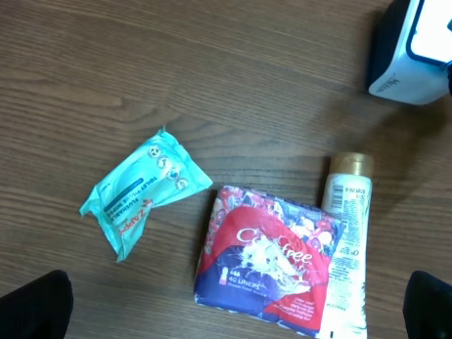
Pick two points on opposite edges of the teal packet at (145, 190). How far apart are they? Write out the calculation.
True span ≈ 12.1 cm
Edge pixels: (102, 228), (188, 154)
Span in the image = √((188 - 102)² + (228 - 154)²) = 113 px
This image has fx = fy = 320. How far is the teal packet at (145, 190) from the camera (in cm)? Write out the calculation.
Distance from the camera = focal length · true span / span in the image = 320 · 12.1 / 113 = 34.3 cm
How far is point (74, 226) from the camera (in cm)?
33.9
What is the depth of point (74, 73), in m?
0.353
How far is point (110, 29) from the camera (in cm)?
36.3
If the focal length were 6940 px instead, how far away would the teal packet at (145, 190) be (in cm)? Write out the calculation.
Distance from the camera = focal length · true span / span in the image = 6940 · 12.1 / 113 = 743.1 cm
